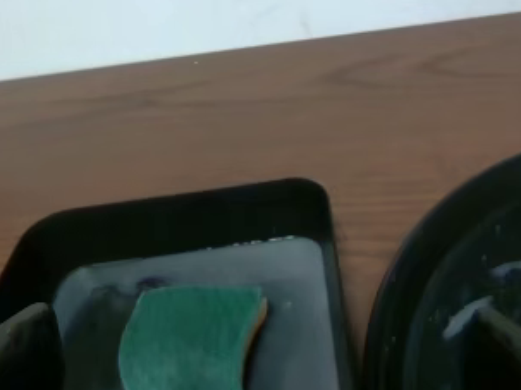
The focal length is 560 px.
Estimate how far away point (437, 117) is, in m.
0.44
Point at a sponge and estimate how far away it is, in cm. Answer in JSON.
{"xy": [195, 361], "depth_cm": 25.2}
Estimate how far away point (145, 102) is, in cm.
55.8
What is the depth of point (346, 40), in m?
0.59
